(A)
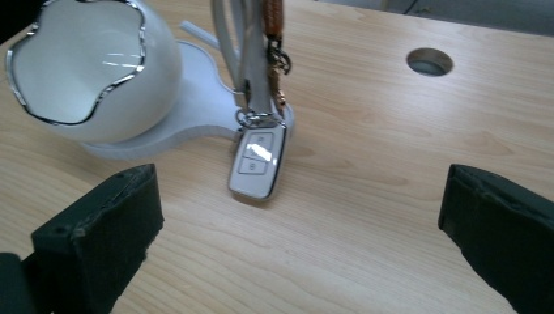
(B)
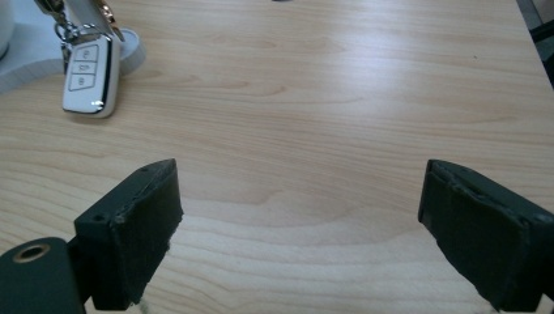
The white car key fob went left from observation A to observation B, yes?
yes
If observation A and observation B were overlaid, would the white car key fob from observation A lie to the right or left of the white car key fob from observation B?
right
